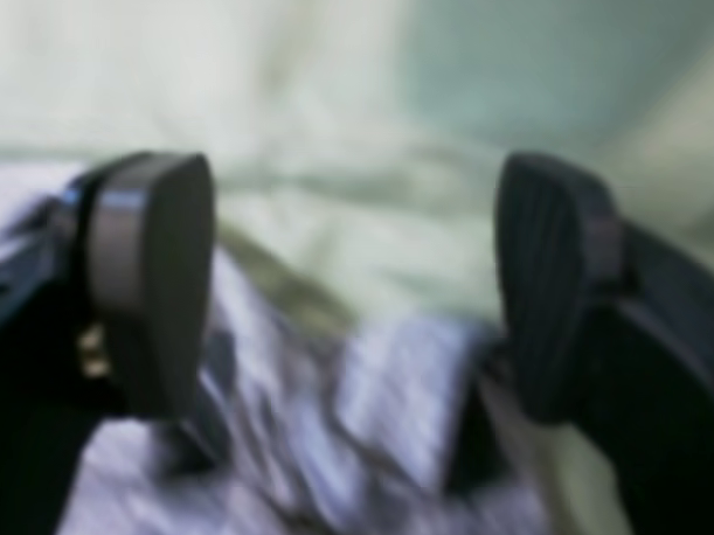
The range from the camera to the spot at pixel (444, 428) is 15.2 cm.
Looking at the spot at pixel (355, 84) and the spot at pixel (651, 56), the camera sits closer to the spot at pixel (651, 56).
The vector from the spot at pixel (513, 210) to the spot at pixel (444, 428) has a length of 6.8 cm.
The distance between the lens and the spot at pixel (2, 119) is 22.9 cm.
